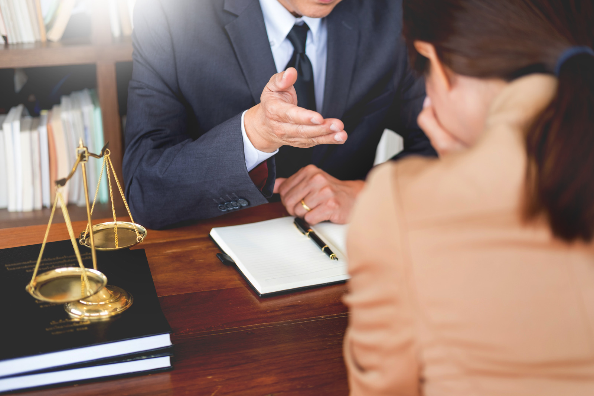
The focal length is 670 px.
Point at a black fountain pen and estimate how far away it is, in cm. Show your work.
Position in the image: (313, 237)
Edges: (295, 217), (336, 259)
Span in the image = √((336 - 295)² + (259 - 217)²) = 59 px
Physical span ≈ 9.0 cm
Depth = focal length · physical span / span in the image = 670 · 9.0 / 59 = 102.2 cm
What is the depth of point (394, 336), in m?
0.623
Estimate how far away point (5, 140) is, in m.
1.403
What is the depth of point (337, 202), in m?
1.093
